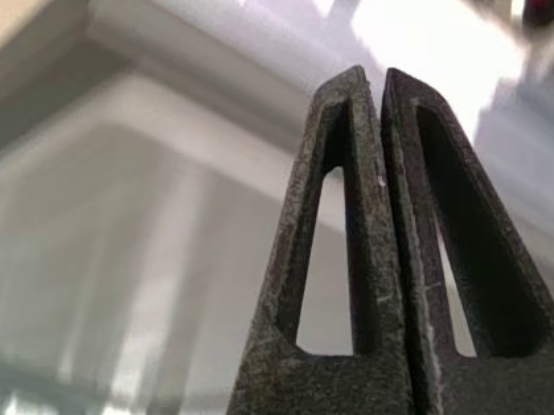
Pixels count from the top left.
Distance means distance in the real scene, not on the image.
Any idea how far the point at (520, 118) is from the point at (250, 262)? roughly 16.3 centimeters
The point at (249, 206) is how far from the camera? roughly 38.5 centimeters
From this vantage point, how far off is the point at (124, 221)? roughly 43.3 centimeters
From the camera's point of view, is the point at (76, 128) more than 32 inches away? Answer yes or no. no
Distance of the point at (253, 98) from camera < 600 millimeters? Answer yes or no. yes
